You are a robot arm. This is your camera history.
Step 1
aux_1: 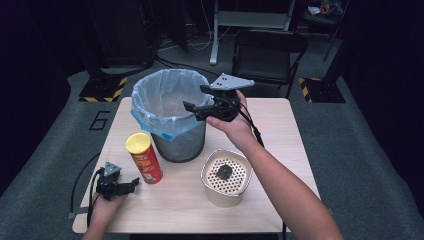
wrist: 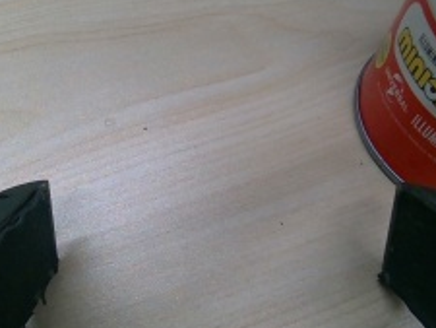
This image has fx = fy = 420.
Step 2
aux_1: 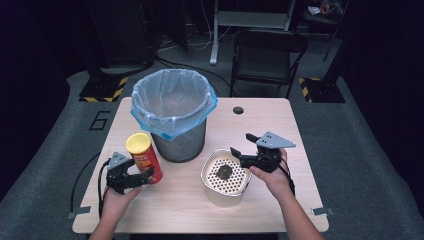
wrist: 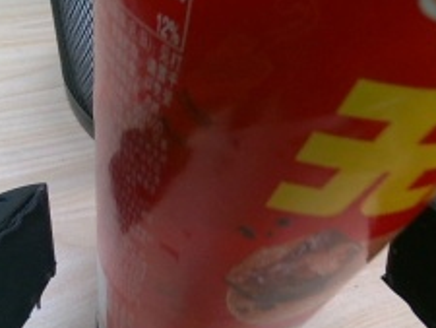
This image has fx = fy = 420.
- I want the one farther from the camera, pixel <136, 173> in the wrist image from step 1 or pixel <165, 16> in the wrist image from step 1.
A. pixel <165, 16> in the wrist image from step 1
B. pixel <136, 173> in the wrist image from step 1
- A
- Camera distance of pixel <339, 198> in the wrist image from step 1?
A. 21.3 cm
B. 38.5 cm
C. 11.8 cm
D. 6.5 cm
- C
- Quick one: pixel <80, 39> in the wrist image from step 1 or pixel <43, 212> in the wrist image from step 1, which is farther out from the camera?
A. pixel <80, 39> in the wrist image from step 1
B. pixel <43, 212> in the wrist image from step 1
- A
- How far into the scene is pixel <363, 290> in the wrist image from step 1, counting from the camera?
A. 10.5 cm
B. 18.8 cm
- A
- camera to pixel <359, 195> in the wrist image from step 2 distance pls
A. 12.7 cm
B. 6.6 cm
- B
